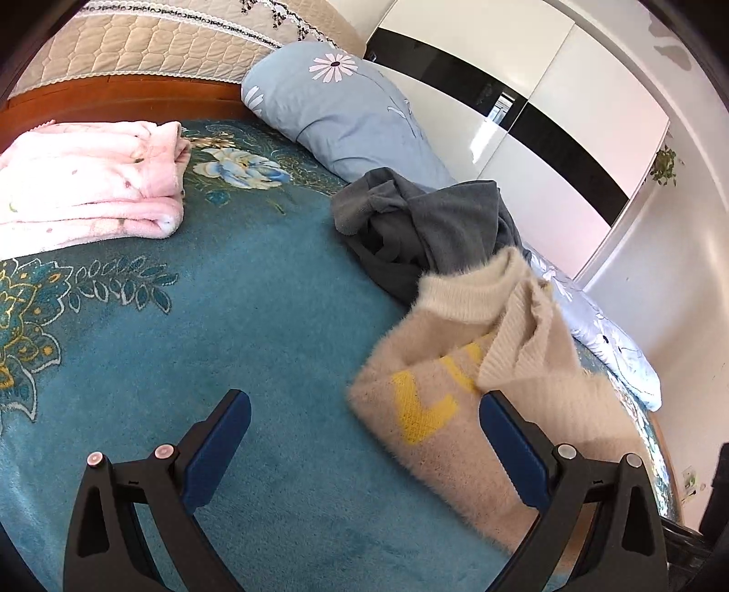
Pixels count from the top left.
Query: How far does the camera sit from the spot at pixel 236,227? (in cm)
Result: 27.8
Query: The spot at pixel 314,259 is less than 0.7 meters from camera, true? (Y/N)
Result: Y
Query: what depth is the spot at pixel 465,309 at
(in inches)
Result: 9.3
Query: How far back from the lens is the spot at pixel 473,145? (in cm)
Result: 139.6
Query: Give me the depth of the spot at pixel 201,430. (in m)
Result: 0.075
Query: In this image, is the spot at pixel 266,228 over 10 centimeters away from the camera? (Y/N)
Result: Y
